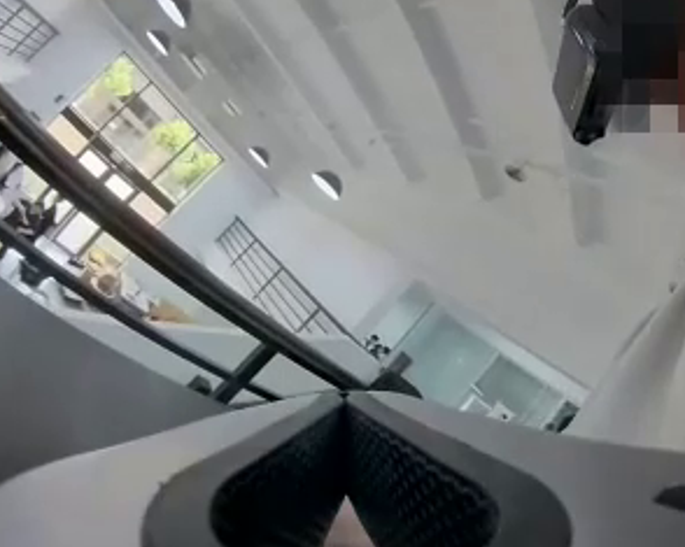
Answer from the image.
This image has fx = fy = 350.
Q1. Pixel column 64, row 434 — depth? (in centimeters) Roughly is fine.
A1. Around 45 centimeters.

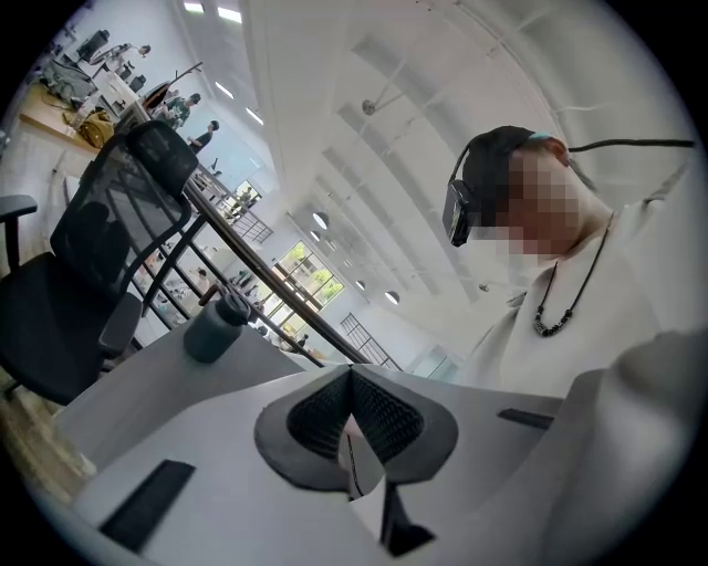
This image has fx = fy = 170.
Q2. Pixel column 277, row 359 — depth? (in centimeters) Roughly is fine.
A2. Around 73 centimeters.

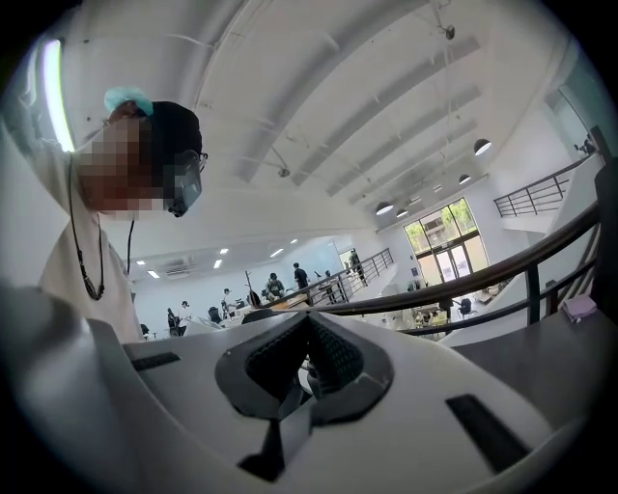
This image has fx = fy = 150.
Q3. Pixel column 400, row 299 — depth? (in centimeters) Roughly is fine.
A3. Around 65 centimeters.

